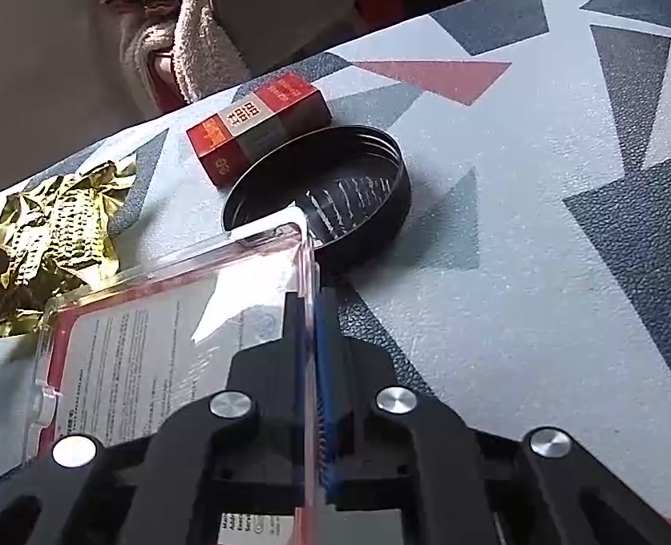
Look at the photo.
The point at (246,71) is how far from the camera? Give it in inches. Approximately 27.0 inches.
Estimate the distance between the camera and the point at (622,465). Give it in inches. Approximately 4.7 inches.
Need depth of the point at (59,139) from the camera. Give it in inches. Approximately 41.3 inches.
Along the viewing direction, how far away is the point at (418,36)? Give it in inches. Approximately 13.8 inches.
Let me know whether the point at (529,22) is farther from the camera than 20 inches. No.
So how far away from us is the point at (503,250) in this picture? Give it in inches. Approximately 7.4 inches.
